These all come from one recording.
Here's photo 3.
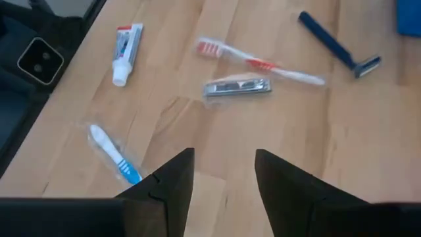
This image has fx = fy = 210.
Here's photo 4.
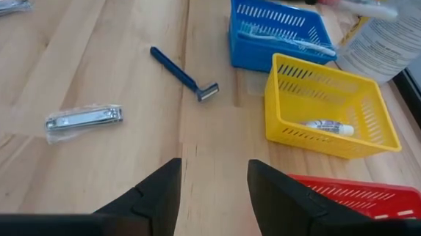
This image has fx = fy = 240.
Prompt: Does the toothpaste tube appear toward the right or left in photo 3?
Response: Left.

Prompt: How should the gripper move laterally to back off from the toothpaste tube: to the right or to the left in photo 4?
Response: Left.

